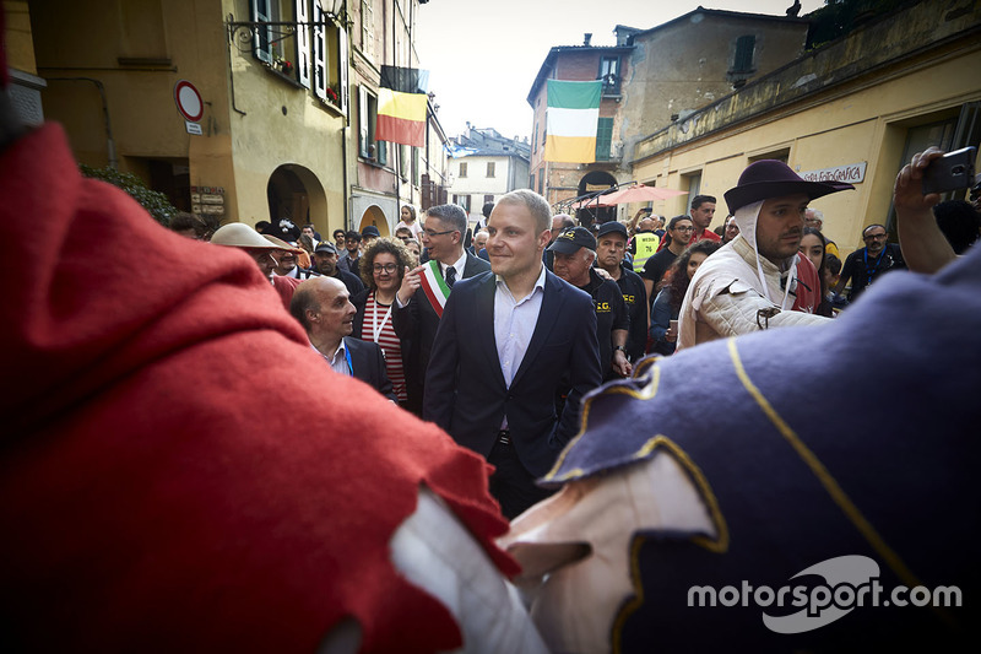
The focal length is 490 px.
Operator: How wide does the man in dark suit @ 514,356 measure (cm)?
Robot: 52.8 centimeters
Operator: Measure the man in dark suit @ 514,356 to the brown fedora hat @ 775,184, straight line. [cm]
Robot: 88.0 centimeters
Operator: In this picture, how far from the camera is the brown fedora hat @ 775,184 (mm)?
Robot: 1346 millimeters
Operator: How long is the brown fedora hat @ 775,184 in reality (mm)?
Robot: 360 millimeters
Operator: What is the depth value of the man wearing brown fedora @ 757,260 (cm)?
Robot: 137.8 centimeters
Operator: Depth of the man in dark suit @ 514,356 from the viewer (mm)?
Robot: 1578 millimeters
